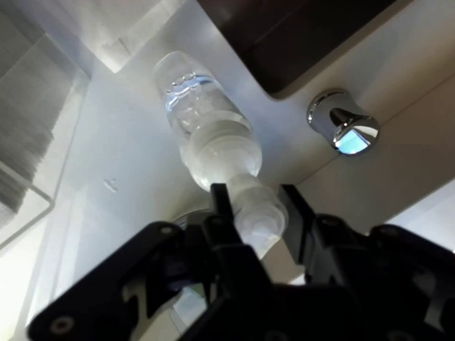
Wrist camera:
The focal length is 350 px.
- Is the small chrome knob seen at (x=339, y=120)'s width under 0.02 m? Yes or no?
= no
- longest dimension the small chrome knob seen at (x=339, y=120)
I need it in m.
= 0.068
